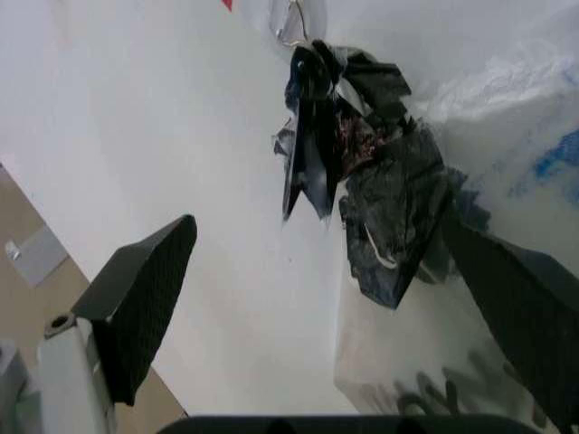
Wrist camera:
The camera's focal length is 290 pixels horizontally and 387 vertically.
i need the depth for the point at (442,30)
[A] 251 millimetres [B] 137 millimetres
[B]
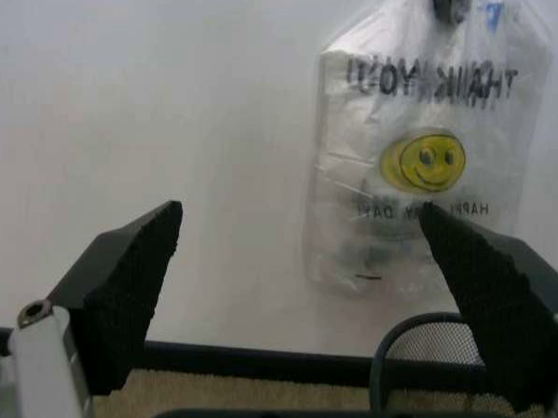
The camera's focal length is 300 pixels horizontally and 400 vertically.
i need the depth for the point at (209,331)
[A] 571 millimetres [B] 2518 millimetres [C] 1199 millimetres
[A]
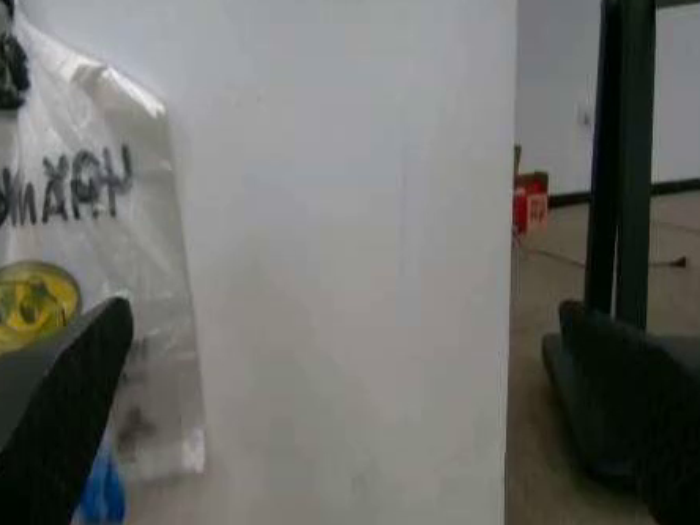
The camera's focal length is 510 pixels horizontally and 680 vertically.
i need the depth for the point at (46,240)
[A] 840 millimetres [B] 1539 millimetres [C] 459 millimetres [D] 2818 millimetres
[C]
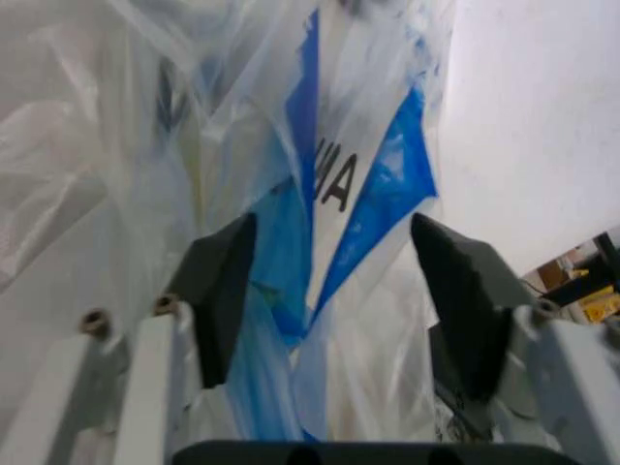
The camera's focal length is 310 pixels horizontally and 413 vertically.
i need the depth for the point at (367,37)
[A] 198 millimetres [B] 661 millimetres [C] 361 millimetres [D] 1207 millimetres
[A]
